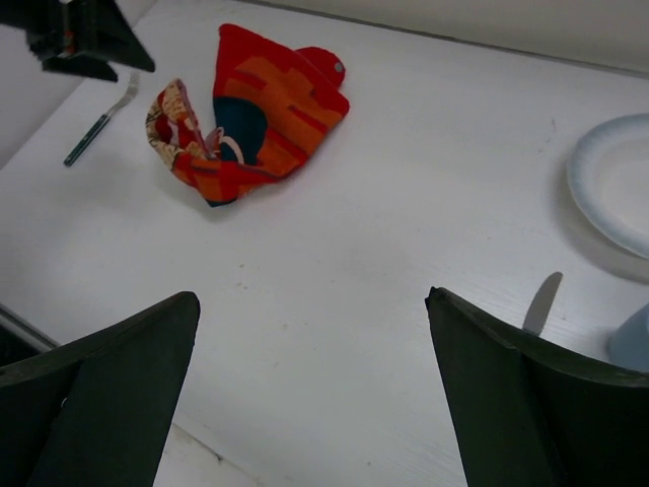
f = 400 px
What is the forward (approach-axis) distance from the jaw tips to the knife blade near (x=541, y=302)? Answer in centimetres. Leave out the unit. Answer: 15.9
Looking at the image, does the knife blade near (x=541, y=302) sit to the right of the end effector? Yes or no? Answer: yes
